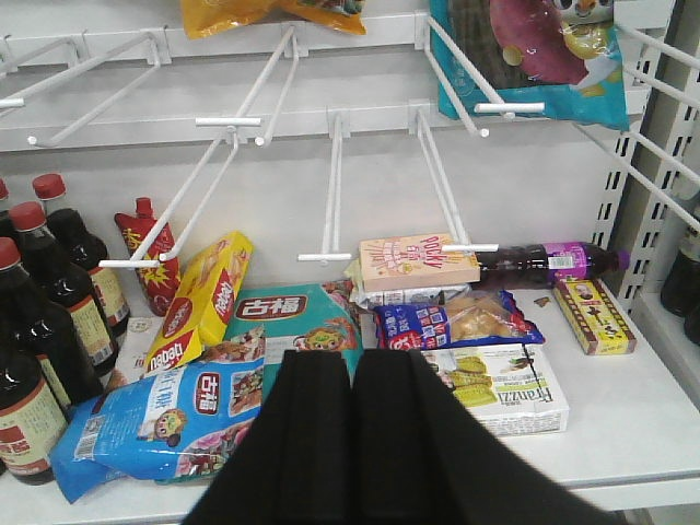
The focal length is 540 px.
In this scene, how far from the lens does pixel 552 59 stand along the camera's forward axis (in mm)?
499

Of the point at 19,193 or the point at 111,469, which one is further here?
the point at 19,193

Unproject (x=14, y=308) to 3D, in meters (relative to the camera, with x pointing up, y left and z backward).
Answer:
(-0.062, 0.330, -0.535)

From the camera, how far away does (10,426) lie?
503 mm

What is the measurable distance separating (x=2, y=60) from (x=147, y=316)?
0.369m

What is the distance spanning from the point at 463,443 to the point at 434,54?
1.828 ft

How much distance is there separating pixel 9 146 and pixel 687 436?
0.826 meters

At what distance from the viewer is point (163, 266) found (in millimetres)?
721

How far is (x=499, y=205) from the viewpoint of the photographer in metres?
0.749

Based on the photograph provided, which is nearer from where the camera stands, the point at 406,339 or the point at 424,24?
the point at 424,24

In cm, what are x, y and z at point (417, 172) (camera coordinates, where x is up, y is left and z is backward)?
(9.8, -8.9, -71.6)

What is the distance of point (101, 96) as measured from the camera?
0.636 meters

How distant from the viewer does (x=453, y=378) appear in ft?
1.960

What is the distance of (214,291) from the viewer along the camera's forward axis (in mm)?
642

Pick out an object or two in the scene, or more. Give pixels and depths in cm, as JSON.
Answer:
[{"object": "white Franzzi box", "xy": [503, 383], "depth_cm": 59.5}]

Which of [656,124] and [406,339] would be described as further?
[656,124]

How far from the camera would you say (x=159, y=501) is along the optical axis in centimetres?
52.6

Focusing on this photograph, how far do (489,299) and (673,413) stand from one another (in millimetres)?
230
